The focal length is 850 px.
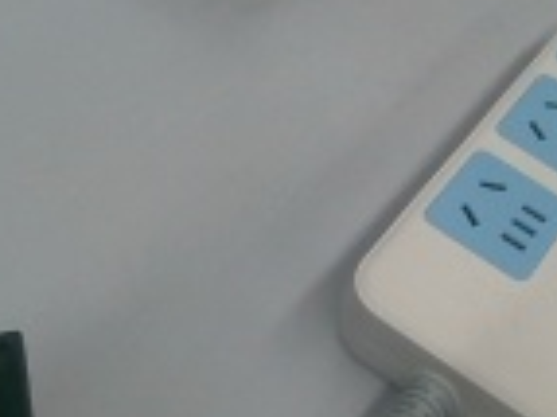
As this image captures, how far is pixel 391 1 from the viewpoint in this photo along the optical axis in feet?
1.088

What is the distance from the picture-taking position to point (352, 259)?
0.261 m

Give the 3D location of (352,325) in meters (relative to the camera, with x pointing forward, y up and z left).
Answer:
(0.230, -0.032, -0.021)

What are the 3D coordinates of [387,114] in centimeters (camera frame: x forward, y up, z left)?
(29.7, 3.2, -3.9)

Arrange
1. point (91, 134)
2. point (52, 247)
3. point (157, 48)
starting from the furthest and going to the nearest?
point (157, 48) > point (91, 134) > point (52, 247)

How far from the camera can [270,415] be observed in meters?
0.229

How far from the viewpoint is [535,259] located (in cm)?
22.9

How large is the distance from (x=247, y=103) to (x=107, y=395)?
11.3 cm

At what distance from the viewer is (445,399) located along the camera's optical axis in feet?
0.699

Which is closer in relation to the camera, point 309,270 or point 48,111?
point 309,270

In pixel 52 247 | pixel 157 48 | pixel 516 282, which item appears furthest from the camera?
pixel 157 48

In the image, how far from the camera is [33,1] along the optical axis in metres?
0.316

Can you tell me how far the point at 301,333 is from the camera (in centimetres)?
24.4

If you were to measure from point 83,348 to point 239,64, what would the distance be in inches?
4.68

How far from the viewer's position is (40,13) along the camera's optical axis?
0.313 meters

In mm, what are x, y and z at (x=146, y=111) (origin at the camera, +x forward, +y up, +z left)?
(291, 31, 43)

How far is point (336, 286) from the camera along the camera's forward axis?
0.836 ft

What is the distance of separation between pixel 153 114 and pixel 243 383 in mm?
101

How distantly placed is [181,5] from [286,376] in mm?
151

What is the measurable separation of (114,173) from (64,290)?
0.044 metres

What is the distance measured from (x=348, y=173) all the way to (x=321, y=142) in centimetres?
1.5

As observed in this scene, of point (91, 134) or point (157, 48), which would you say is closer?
point (91, 134)

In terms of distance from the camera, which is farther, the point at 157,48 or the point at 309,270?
the point at 157,48
